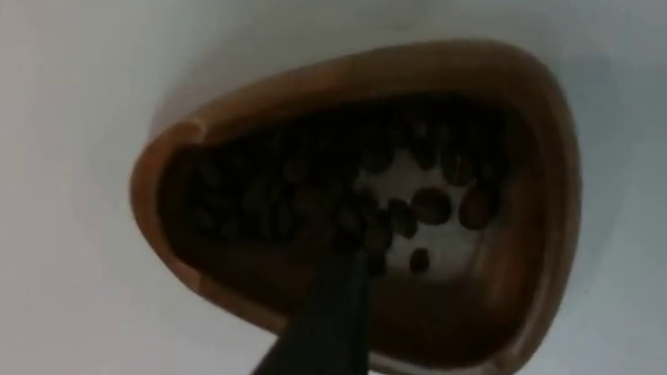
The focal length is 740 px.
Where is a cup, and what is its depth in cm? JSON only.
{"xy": [519, 158], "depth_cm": 16.4}
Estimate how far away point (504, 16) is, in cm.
17.1
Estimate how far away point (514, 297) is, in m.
0.163
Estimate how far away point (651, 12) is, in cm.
17.0
